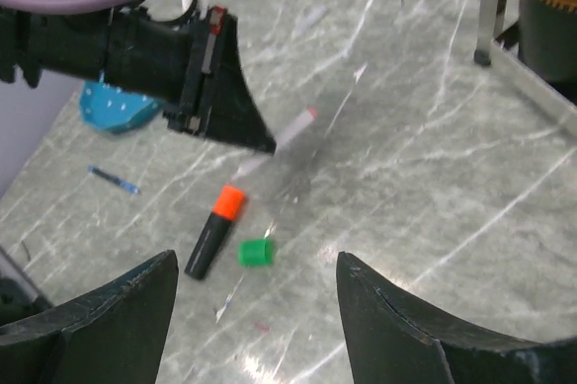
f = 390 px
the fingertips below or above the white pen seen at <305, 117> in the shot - below
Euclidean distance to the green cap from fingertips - 9.1 inches
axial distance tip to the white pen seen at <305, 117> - 10.2 inches
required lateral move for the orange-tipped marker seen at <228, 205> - left
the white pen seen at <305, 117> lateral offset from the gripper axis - right 1.7 inches
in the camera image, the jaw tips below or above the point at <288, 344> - above
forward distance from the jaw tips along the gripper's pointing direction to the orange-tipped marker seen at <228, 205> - 7.5 inches
